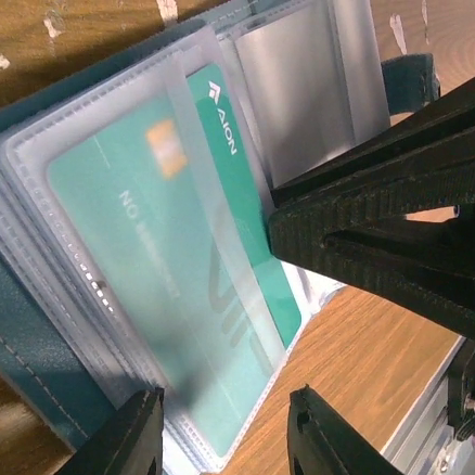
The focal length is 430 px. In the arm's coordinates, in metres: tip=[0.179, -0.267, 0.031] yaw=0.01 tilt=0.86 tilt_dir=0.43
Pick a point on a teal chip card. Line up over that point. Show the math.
Teal chip card: pixel (123, 185)
Spot straight below the gripper: (194, 402)
Error right in the image ≈ -0.018 m
Error up in the image ≈ 0.051 m
Image right, in the arm's axes = (cos(yaw), sin(yaw)) = (cos(0.01), sin(0.01)) = (1.000, 0.010)
Image up, in the arm's axes = (-sin(yaw), cos(yaw)) = (-0.010, 1.000)
Move = error right * image right + error up * image up = -0.018 * (1.000, 0.010) + 0.051 * (-0.010, 1.000) = (-0.019, 0.051) m
Target = tip + move = (0.179, -0.267) + (-0.019, 0.051) = (0.160, -0.216) m
Distance to move = sqrt((-0.019)^2 + 0.051^2) = 0.054 m
Lined up before moving (within 0.02 m)? 0.054 >= 0.02, so no
